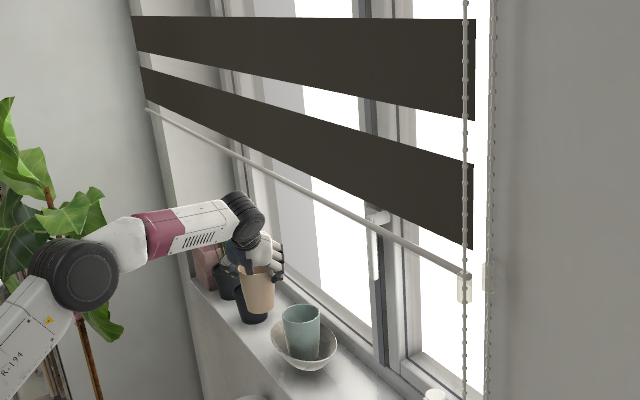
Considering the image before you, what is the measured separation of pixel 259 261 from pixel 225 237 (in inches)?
5.78

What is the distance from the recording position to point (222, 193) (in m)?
1.625

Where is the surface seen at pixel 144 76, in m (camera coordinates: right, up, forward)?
(-0.422, 0.297, 1.404)

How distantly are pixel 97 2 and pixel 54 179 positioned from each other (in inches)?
18.04

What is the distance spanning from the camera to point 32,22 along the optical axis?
1.382 m

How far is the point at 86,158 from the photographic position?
1.524 meters

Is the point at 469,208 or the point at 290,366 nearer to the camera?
the point at 469,208

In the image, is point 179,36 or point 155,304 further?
point 155,304

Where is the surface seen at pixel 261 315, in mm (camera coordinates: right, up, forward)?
(-139, -275, 1387)

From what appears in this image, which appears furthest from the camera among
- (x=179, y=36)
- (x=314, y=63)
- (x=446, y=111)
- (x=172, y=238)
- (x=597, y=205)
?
(x=179, y=36)

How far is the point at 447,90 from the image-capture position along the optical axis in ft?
1.636

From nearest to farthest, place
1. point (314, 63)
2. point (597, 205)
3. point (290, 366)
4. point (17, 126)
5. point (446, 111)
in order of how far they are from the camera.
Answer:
point (597, 205)
point (446, 111)
point (314, 63)
point (290, 366)
point (17, 126)

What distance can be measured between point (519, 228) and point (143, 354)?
1.499 metres

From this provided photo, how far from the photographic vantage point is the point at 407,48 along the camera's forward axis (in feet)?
1.742

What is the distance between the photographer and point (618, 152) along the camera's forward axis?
0.407m

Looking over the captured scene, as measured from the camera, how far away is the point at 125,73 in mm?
1518

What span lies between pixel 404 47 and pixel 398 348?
690 mm

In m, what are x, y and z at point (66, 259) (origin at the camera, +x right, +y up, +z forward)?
(-0.338, -0.079, 0.779)

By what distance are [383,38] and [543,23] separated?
0.165m

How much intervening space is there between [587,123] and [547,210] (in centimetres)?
8.3

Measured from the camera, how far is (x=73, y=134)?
58.76 inches

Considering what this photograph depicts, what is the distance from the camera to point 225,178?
161.8 cm
